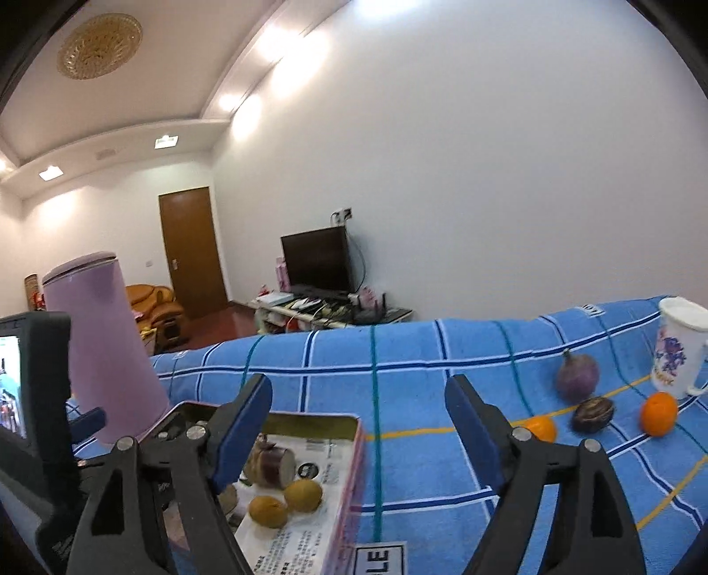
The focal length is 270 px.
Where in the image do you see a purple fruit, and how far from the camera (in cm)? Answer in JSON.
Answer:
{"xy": [576, 377], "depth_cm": 20.3}

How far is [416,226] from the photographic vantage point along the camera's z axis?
1.441m

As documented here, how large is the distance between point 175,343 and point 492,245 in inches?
124.64

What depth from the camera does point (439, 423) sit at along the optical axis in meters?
0.235

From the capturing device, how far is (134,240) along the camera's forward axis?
2.948m

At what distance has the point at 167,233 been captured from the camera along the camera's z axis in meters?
3.324

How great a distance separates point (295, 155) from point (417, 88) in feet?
4.076

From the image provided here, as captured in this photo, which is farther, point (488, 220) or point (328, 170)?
point (328, 170)

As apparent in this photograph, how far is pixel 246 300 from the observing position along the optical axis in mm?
3672

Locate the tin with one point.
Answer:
(350, 460)

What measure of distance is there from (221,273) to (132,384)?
4317mm

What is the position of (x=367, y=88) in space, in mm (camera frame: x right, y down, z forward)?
(61, -1382, 1329)

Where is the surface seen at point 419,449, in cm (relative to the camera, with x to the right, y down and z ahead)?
(5.4, 12.7, 21.1)

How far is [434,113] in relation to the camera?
1122 mm

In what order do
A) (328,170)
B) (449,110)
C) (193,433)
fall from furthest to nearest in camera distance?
(328,170)
(449,110)
(193,433)

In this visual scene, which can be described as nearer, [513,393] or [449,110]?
[513,393]

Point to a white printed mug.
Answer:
(679, 352)

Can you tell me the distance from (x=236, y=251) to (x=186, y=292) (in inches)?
44.13

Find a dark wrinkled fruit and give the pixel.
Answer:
(593, 414)

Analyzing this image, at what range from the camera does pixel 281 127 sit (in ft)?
6.753

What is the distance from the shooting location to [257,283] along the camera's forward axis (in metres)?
3.180
